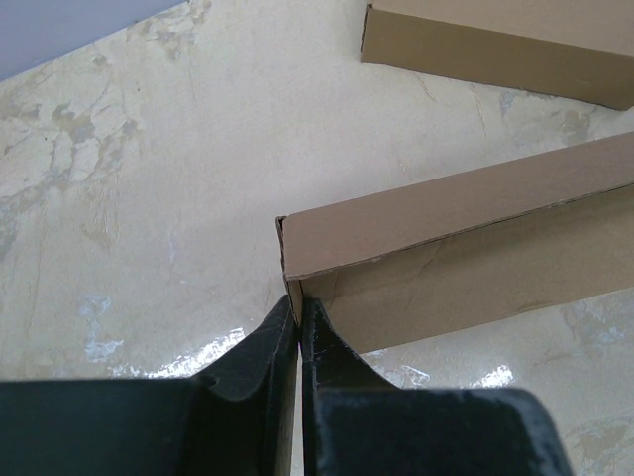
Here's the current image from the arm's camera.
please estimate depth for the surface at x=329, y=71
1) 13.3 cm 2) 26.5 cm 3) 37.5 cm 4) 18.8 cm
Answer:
3)
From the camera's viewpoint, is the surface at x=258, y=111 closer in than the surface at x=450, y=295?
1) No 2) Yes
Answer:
1)
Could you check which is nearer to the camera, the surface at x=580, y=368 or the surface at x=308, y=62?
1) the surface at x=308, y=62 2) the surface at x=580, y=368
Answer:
2)
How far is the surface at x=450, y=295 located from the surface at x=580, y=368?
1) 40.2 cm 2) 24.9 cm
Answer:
2)
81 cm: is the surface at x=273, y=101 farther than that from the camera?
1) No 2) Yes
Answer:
1)
